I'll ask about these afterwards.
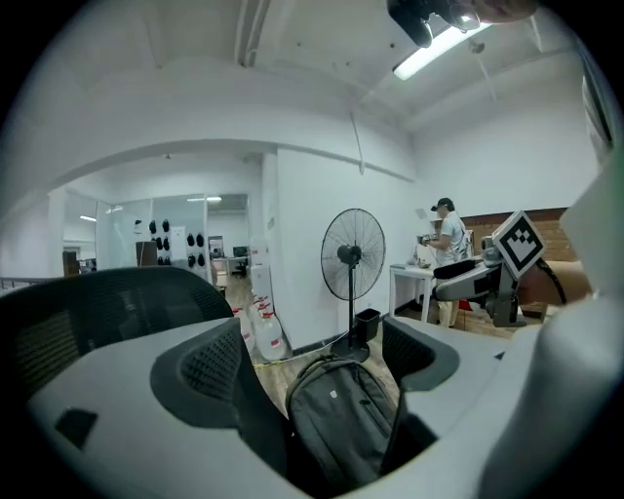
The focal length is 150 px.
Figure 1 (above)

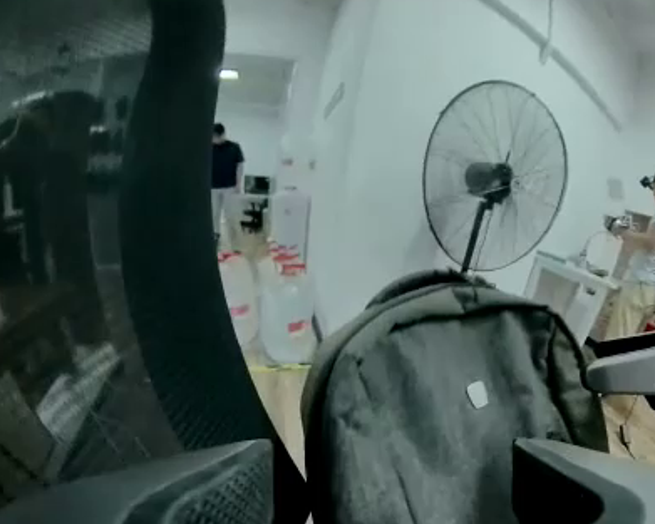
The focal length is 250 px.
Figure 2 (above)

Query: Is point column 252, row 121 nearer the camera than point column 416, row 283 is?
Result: No
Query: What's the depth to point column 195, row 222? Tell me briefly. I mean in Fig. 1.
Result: About 2.45 m.
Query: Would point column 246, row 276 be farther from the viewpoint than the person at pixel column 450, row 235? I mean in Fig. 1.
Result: Yes
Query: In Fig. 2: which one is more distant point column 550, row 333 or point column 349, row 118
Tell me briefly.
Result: Point column 349, row 118, it's more distant.
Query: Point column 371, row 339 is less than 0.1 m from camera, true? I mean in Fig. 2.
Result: No
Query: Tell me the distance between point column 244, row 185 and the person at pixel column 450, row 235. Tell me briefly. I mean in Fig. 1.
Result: I get 3.52 m.
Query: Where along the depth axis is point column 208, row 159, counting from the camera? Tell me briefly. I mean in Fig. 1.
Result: I'd estimate 2.46 m.
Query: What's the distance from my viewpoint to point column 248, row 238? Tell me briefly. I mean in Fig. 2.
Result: Roughly 4.81 m.
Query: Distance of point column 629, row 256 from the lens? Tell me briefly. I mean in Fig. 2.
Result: 0.95 m or so.
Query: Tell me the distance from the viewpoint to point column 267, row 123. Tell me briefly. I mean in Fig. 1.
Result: It's roughly 1.16 m from the lens.
